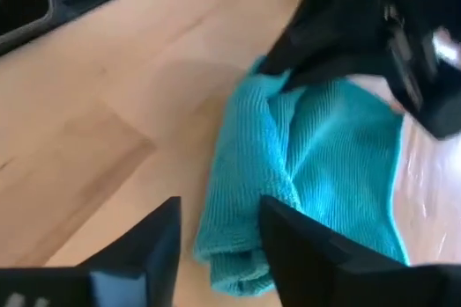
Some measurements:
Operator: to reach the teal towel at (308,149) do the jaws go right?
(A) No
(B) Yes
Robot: (B) Yes
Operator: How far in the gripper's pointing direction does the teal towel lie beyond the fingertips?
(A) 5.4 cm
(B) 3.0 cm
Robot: (A) 5.4 cm
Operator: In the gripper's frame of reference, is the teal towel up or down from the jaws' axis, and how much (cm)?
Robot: Up by 0.5 cm
